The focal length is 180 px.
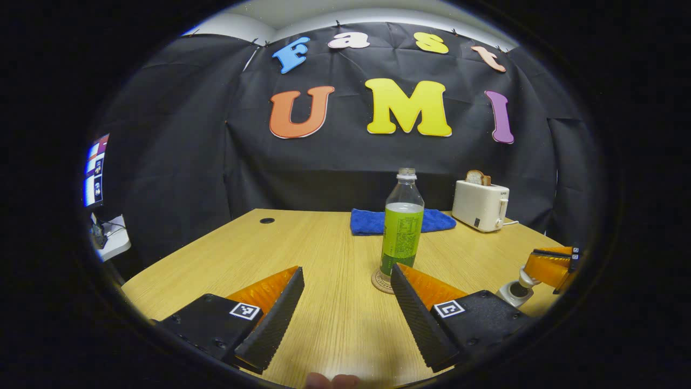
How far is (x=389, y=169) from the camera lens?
0.610 metres

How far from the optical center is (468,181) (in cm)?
50.1

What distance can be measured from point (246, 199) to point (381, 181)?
0.585 metres

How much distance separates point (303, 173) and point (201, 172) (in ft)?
1.538

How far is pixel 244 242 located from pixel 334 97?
66.9 centimetres

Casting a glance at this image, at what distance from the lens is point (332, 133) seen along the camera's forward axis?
60.9 centimetres

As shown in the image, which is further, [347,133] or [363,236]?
[347,133]

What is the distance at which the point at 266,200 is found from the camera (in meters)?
0.688

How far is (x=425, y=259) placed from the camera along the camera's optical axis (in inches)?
12.27

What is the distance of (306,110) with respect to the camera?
2.003 ft

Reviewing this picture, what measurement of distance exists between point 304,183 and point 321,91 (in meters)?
0.456

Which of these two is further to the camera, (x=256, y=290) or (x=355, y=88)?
(x=355, y=88)

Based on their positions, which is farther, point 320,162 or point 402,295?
point 320,162

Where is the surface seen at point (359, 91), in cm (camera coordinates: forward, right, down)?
(57.5, 5.8, -49.8)

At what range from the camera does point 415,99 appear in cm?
54.7

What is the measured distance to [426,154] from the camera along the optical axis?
1.920 feet

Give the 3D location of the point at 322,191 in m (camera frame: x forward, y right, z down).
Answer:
(0.648, -0.087, -0.031)
